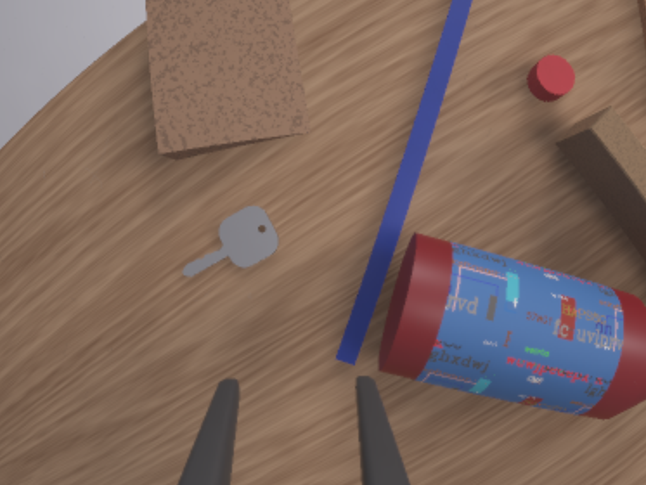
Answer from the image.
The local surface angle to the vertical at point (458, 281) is 57 deg.
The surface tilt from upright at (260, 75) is 72 deg.
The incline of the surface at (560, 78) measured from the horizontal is 0 deg.
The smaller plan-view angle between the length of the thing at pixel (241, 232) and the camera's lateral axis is 28 deg.
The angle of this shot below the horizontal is 85 deg.
